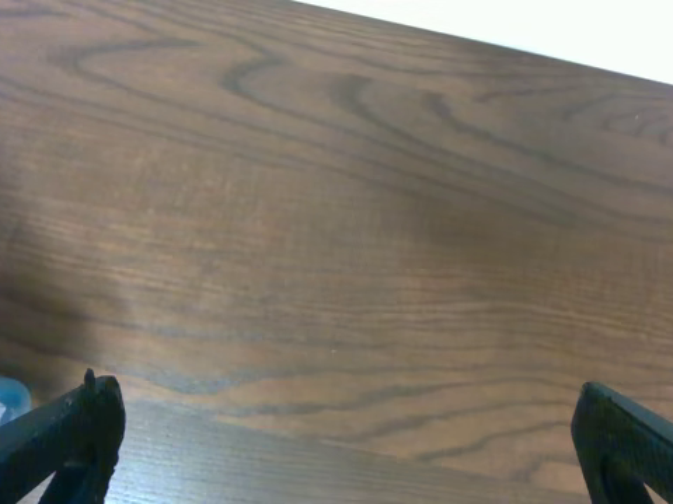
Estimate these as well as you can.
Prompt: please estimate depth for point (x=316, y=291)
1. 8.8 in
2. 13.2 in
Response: 2

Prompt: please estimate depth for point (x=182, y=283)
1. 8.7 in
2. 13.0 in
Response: 2

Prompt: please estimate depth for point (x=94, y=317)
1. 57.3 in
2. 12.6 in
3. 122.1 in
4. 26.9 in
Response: 2

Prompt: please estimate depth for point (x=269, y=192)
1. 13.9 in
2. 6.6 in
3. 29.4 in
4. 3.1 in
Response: 1

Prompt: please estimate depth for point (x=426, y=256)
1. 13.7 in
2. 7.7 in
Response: 1

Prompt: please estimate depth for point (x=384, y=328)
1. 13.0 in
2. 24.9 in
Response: 1

